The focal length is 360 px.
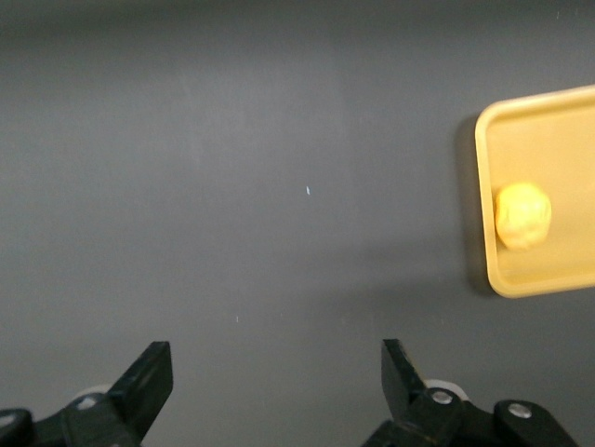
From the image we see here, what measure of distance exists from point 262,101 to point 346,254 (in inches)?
9.63

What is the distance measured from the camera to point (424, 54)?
18.90 inches

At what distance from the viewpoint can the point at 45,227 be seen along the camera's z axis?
52.5cm

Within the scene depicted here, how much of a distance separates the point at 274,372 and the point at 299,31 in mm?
489

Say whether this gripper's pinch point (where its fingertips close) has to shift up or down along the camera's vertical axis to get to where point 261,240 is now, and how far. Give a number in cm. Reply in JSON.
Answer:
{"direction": "up", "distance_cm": 4.3}

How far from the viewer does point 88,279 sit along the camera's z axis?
53.5 cm

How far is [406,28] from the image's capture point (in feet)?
1.56

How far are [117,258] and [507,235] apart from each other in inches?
21.49

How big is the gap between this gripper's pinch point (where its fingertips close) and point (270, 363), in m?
0.41

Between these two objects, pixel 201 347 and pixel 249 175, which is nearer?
pixel 249 175

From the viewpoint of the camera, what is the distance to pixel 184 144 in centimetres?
50.4

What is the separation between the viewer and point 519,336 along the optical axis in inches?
20.94

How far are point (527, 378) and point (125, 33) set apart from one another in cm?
76.4

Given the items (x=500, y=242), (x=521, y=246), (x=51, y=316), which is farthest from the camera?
(x=51, y=316)

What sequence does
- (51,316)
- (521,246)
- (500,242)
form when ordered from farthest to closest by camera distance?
(51,316) → (500,242) → (521,246)

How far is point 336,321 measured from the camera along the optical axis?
1.756 ft

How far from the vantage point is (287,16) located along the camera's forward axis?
478mm

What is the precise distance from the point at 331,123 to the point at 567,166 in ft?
1.09

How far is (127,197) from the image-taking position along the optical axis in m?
0.52

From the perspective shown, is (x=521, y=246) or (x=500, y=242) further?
(x=500, y=242)

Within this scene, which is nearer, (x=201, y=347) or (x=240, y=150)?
(x=240, y=150)

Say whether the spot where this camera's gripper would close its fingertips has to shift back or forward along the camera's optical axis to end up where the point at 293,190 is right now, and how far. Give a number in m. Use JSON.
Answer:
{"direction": "forward", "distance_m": 0.346}

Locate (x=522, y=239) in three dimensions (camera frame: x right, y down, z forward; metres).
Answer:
(0.288, 0.016, 0.463)

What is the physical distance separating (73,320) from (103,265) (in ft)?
0.33

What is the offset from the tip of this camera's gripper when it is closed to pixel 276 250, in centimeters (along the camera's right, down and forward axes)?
(-2.4, -2.8, 35.8)

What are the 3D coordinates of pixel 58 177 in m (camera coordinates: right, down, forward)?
(-0.349, -0.072, 0.514)

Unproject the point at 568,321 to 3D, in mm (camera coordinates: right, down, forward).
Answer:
(396, 139, 527)
